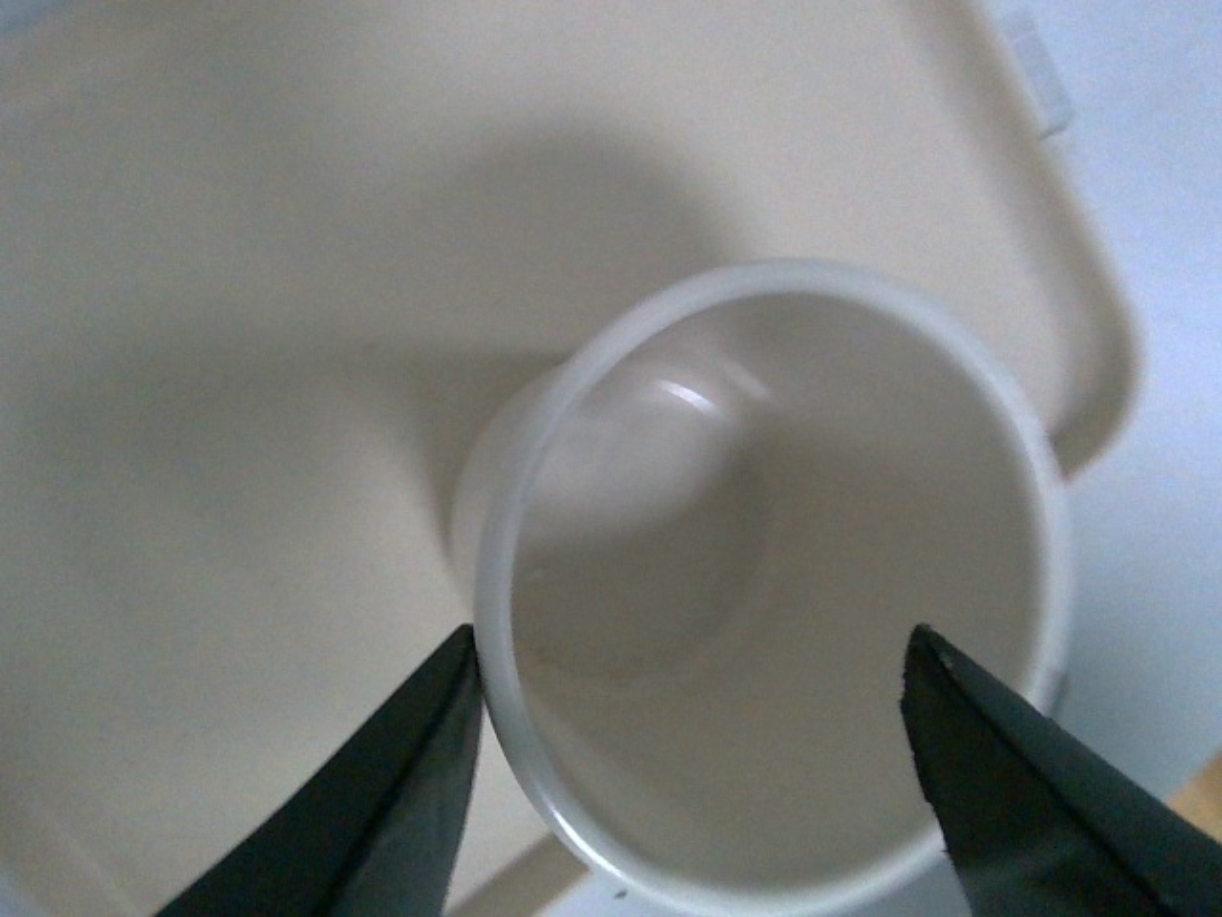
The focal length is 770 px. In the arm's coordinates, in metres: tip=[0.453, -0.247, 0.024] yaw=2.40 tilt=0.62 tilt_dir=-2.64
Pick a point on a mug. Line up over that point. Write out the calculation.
Mug: at (766, 593)
Where the gripper would land: (568, 578)
Error right in the picture ≈ 0.047 m
Error up in the picture ≈ -0.003 m
Picture right, in the arm's axes = (cos(yaw), sin(yaw)) = (cos(2.40), sin(2.40)) = (-0.737, 0.675)
Picture up, in the arm's axes = (-sin(yaw), cos(yaw)) = (-0.675, -0.737)
Move = error right × picture right + error up × picture up = 0.047 × (-0.737, 0.675) + (-0.003) × (-0.675, -0.737) = (-0.033, 0.034) m
New position = tip + move = (0.453, -0.247) + (-0.033, 0.034) = (0.420, -0.213) m
Length of the move = √((-0.033)² + 0.034²) = 0.047 m
Lined up before the move (within 0.02 m)? 0.047 ≥ 0.02, so no
